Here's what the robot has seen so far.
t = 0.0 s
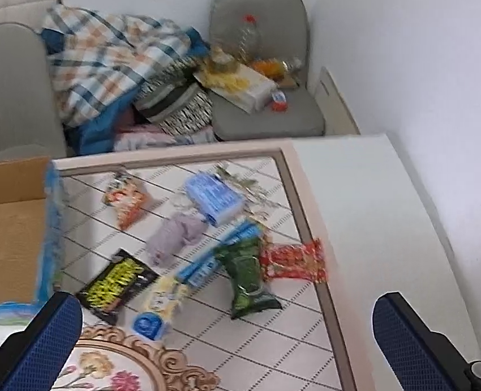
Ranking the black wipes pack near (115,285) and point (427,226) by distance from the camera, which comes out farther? Point (427,226)
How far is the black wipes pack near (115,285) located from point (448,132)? 704 millimeters
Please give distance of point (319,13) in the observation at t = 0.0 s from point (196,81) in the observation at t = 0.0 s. 546 millimeters
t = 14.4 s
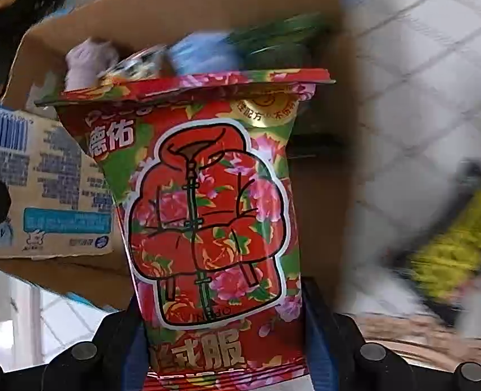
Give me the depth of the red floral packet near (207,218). 100 millimeters
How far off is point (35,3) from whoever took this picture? 1367 millimeters
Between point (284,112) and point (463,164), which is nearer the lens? Point (284,112)
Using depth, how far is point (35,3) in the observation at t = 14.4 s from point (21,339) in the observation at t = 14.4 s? 1710 millimeters
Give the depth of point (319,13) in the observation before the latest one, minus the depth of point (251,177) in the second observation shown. 1080 millimeters
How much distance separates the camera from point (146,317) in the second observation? 97 millimeters
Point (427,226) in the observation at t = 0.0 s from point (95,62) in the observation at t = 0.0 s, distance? 1094 millimeters
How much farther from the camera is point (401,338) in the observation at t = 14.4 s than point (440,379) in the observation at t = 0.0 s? 179 millimeters
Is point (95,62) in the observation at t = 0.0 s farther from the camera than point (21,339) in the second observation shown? Yes
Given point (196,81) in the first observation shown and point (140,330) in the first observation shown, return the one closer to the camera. Point (140,330) in the first observation shown
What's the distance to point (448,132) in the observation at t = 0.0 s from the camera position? 640 millimeters
